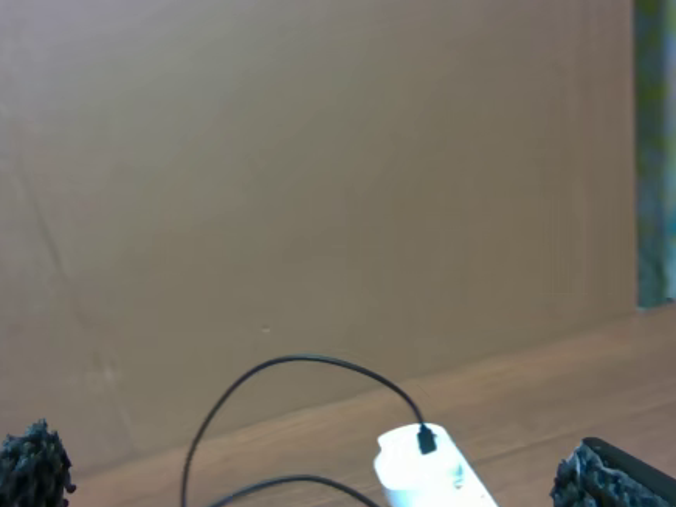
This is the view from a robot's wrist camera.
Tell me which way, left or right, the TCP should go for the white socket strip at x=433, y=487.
Right.
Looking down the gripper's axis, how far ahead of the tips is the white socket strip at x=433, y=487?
23 cm.
